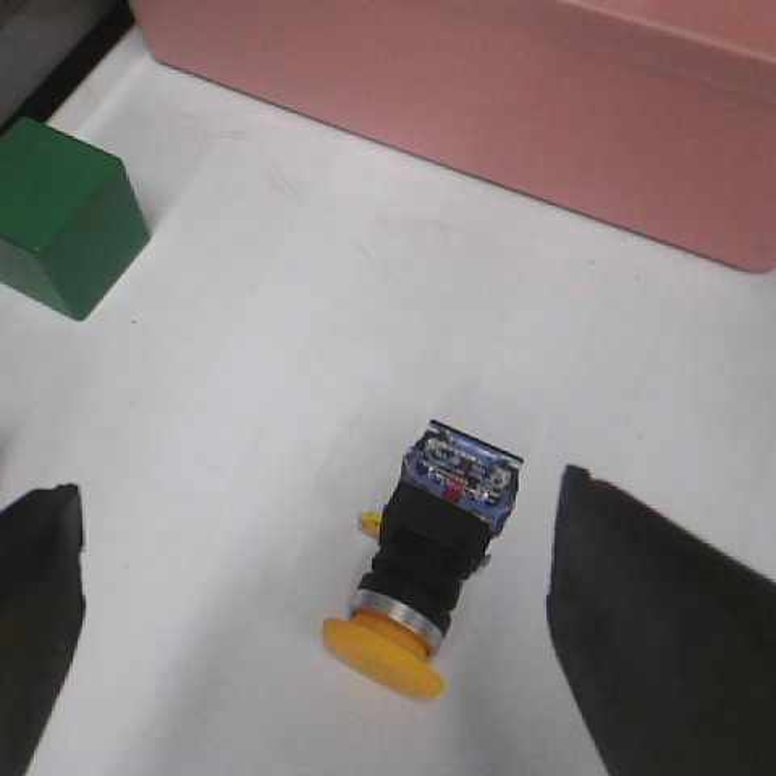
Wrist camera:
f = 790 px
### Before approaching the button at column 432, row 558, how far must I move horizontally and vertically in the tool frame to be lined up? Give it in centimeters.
3.7 right / 6.6 down

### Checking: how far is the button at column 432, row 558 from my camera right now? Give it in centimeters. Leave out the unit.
23.4

